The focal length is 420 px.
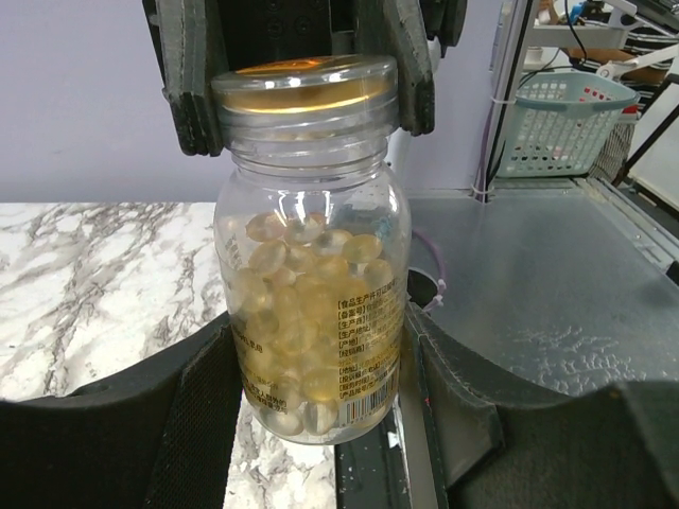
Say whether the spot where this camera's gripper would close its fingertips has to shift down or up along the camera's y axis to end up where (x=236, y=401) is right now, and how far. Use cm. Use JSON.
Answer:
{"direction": "down", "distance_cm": 2.3}

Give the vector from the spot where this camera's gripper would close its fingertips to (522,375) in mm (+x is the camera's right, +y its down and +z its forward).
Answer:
(208, 111, 315)

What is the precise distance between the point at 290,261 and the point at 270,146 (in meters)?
0.025

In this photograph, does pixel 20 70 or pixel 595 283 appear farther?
pixel 20 70

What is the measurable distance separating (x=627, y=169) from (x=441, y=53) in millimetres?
1451

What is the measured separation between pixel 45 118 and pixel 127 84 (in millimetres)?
165

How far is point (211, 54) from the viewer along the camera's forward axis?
8.8 centimetres

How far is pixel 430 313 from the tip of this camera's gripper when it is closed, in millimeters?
413

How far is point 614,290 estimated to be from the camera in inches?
23.28

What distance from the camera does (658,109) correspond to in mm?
1523

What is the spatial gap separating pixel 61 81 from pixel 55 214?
0.724ft

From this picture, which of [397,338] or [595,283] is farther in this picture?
[595,283]

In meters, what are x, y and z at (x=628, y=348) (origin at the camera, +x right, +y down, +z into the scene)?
(0.350, 0.108, 0.504)

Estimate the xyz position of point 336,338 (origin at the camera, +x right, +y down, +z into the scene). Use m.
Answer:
(-0.002, 0.019, 0.103)

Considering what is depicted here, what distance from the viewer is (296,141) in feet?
0.267

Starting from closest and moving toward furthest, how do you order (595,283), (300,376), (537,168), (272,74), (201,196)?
(272,74)
(300,376)
(595,283)
(201,196)
(537,168)

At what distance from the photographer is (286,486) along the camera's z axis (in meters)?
0.365

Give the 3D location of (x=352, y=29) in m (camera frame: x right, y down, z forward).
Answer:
(0.003, -0.081, 0.144)

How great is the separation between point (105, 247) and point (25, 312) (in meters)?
0.149

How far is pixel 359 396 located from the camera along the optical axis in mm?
114

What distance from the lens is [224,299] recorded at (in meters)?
0.555

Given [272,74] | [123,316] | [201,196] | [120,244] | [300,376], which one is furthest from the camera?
[201,196]

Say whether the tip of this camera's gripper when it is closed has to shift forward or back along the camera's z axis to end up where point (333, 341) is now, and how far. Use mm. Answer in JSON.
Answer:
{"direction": "back", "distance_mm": 46}

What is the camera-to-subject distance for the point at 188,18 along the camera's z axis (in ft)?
0.276

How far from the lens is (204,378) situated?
93 millimetres

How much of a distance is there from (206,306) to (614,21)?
770mm
